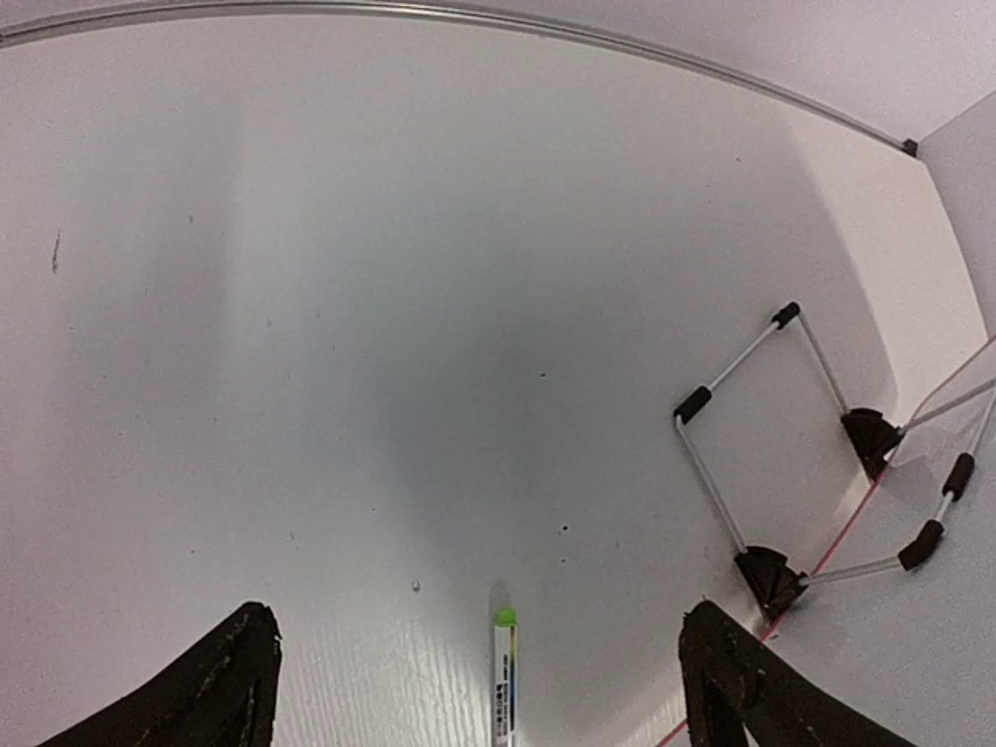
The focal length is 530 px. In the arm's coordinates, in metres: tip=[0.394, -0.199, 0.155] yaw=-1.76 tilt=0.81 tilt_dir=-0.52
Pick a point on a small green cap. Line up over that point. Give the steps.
Small green cap: at (506, 615)
Spot straight below the gripper: (382, 569)
Gap right in the image ≈ 0.061 m
Gap up in the image ≈ -0.024 m
Image right, in the arm's axes = (cos(yaw), sin(yaw)) = (cos(-1.76), sin(-1.76)) = (-0.188, -0.982)
Image up, in the arm's axes = (-sin(yaw), cos(yaw)) = (0.982, -0.188)
Move = gap right × image right + gap up × image up = 0.061 × (-0.188, -0.982) + (-0.024) × (0.982, -0.188) = (-0.035, -0.055) m
Target = tip + move = (0.394, -0.199) + (-0.035, -0.055) = (0.359, -0.254) m
Distance to move = √((-0.035)² + (-0.055)²) = 0.065 m
Lined up before moving (within 0.02 m)? 0.065 ≥ 0.02, so no
